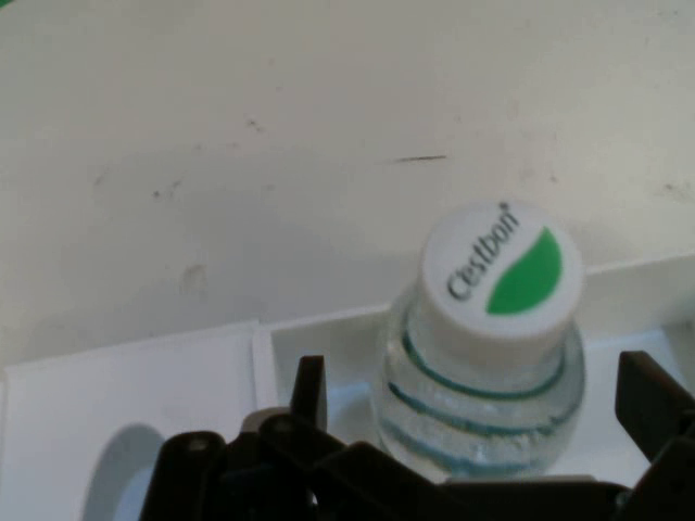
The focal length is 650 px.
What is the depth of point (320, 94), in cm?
41.9
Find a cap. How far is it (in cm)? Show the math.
Location: (501, 281)
Edge pixels: (501, 203), (501, 368)
Span in pixels = 368 − 203 = 165 px
Actual span ≈ 3.4 cm
Depth = focal length × actual span / span in pixels = 650 × 3.4 / 165 = 13.4 cm
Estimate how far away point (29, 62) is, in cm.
45.8
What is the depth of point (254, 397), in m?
0.238
